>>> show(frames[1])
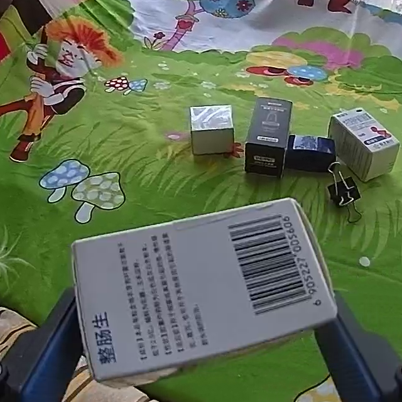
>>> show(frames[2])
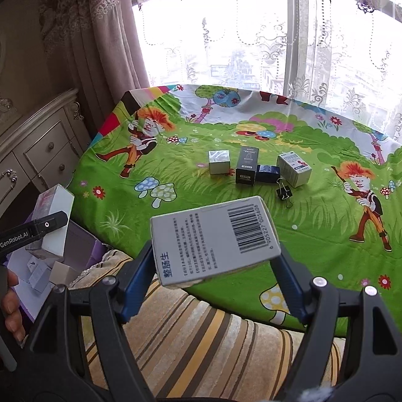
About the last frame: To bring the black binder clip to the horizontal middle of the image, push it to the left.
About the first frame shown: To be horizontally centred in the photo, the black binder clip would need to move left.
